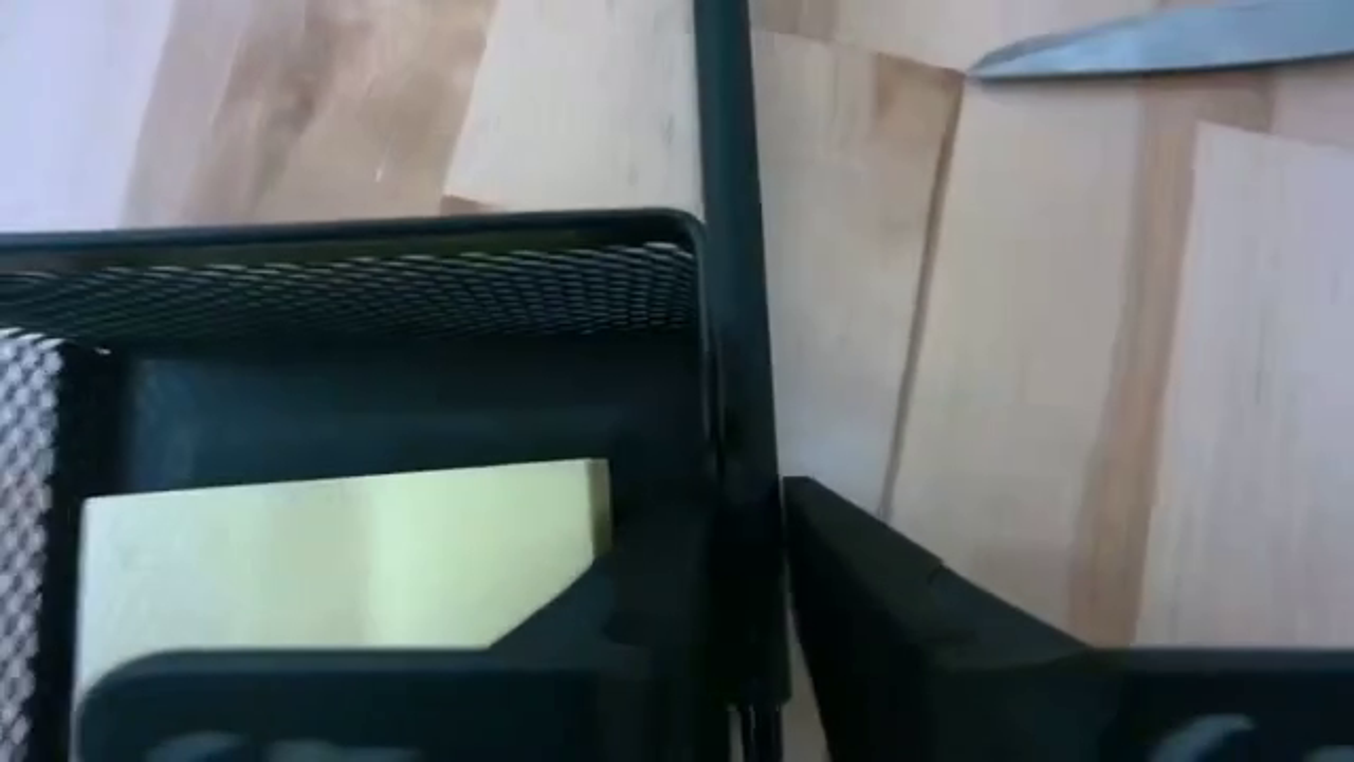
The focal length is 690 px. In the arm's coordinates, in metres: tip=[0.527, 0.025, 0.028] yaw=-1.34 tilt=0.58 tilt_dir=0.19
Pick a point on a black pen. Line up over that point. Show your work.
Black pen: pixel (728, 318)
Going straight down, the gripper lands at: (746, 506)
Gap right in the picture ≈ -0.004 m
Gap up in the picture ≈ 0.029 m
Picture right, in the arm's axes = (cos(yaw), sin(yaw)) = (cos(-1.34), sin(-1.34)) = (0.229, -0.973)
Picture up, in the arm's axes = (-sin(yaw), cos(yaw)) = (0.973, 0.229)
Move = gap right × picture right + gap up × picture up = -0.004 × (0.229, -0.973) + 0.029 × (0.973, 0.229) = (0.027, 0.011) m
Goal = tip + move = (0.527, 0.025) + (0.027, 0.011) = (0.554, 0.036) m
Length of the move = √(0.027² + 0.011²) = 0.029 m
Lined up before the move (within 0.02 m)? 0.029 ≥ 0.02, so no
